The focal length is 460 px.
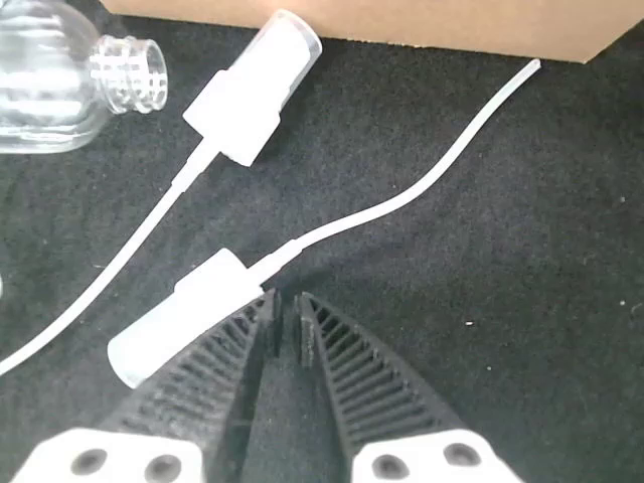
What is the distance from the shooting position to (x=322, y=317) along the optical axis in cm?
11.6

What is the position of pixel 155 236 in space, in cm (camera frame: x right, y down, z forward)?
(-5.0, 0.0, 14.1)

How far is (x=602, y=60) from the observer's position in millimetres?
140

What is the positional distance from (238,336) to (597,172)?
11.4 centimetres

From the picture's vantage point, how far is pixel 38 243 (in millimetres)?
142

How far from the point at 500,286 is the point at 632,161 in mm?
54

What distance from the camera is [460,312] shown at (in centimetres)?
13.6

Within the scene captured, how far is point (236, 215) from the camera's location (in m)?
0.140

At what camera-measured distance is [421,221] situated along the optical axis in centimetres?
13.8

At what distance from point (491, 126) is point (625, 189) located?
0.043m

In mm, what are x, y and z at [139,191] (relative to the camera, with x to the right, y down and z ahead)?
(-55, -14, 142)

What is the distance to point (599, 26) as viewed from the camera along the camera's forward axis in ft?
0.414

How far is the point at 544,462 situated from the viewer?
13.2 cm

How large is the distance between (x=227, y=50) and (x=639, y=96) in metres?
0.127

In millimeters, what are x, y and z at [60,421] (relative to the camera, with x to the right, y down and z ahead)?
(-77, 56, 138)

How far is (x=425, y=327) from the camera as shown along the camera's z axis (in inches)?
5.36

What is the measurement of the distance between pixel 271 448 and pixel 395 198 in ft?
0.274

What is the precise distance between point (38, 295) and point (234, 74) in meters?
0.090
